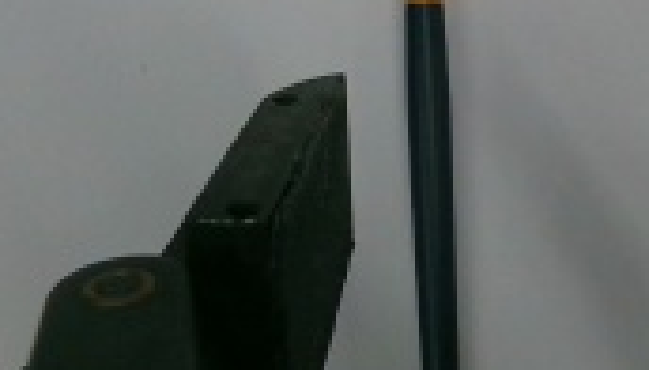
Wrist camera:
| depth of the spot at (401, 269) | 0.151 m |
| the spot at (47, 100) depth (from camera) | 0.161 m |
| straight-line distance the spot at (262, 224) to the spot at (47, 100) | 0.101 m |
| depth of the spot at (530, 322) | 0.147 m |
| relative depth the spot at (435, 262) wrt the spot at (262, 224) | 0.073 m |
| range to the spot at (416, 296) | 0.150 m |
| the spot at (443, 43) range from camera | 0.149 m |
